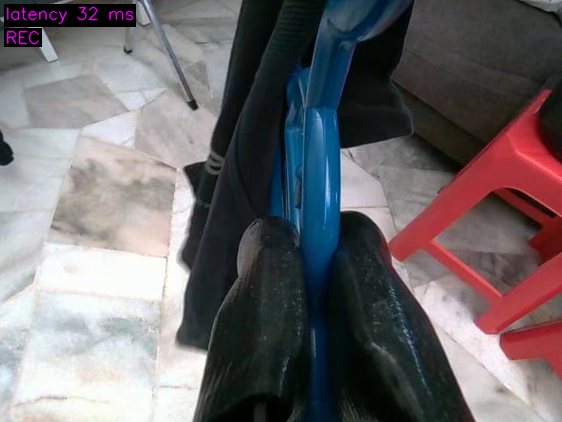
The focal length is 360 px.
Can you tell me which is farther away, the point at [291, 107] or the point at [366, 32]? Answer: the point at [291, 107]
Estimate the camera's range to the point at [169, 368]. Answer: 77 cm
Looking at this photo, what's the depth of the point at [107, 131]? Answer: 109 cm
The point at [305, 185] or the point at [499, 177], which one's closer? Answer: the point at [305, 185]
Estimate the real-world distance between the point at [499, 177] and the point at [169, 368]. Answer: 81 cm
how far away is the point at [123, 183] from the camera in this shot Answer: 100 cm
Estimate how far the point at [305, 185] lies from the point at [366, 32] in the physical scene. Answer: 3 cm
